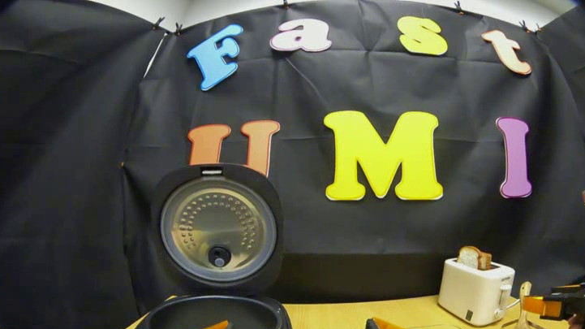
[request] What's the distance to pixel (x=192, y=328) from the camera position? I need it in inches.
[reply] Approximately 11.9 in
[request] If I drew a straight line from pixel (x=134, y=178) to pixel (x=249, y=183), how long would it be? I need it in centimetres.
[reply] Approximately 64.2 cm
